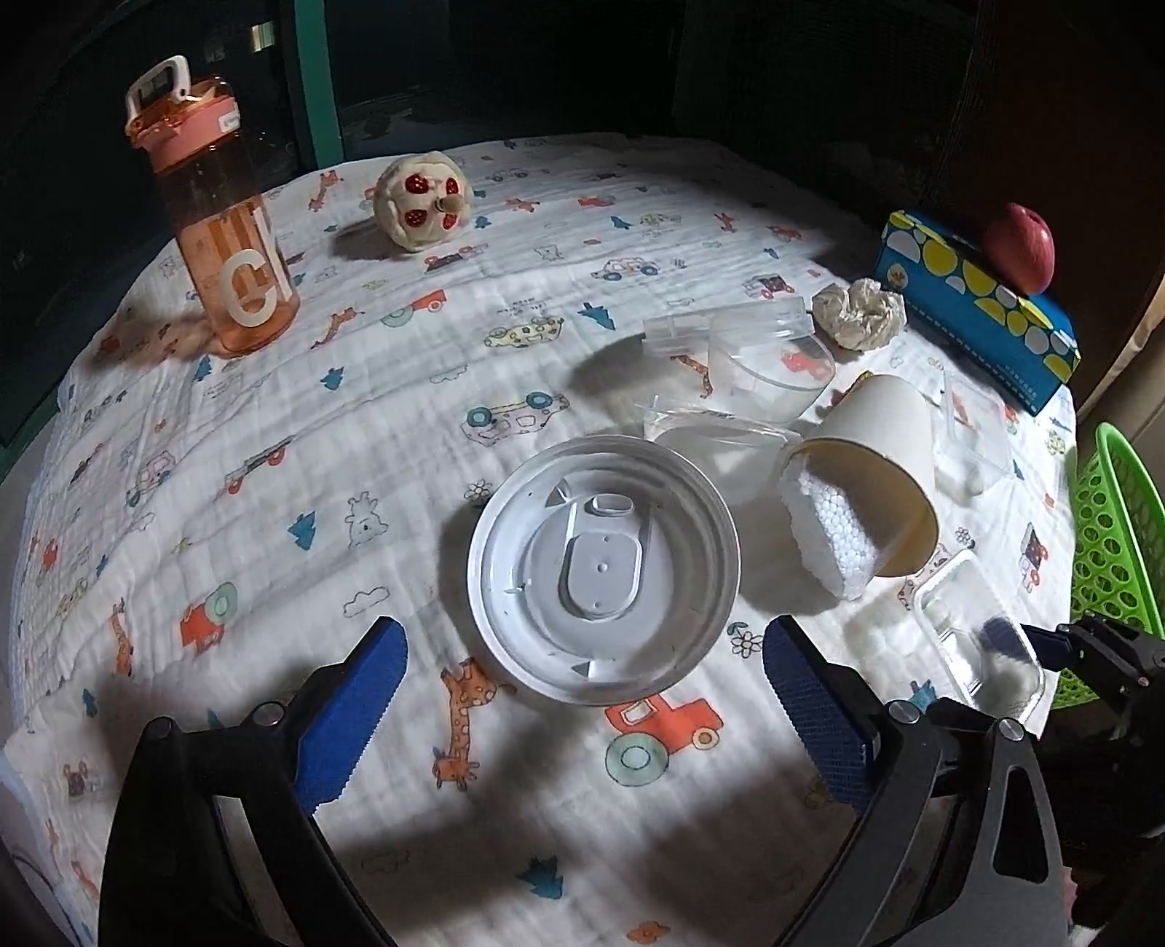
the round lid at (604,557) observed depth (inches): 6
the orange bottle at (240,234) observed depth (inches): 8
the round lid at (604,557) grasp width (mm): 98
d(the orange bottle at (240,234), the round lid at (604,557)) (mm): 304
